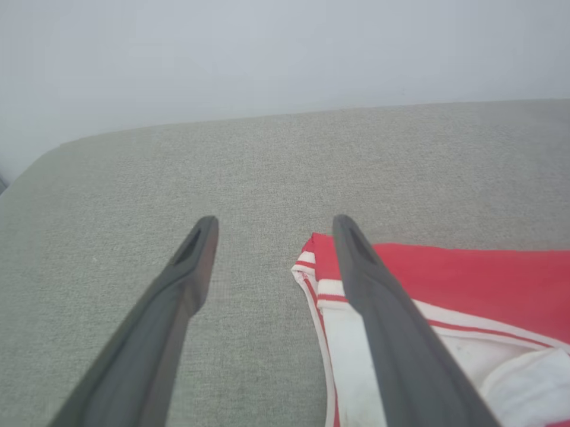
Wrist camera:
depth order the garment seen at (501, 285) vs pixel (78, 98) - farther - pixel (78, 98)
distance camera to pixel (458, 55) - 55 cm
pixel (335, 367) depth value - 18 cm
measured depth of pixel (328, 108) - 62 cm
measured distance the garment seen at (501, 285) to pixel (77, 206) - 40 cm
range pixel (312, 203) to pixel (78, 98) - 59 cm
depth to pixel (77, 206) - 31 cm
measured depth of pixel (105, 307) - 22 cm
